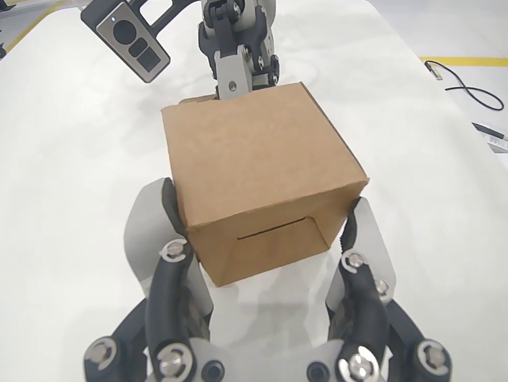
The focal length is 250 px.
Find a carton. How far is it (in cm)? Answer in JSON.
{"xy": [251, 154], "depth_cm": 11.4}
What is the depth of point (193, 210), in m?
0.098
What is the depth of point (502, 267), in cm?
16.7
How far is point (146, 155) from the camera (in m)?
0.224
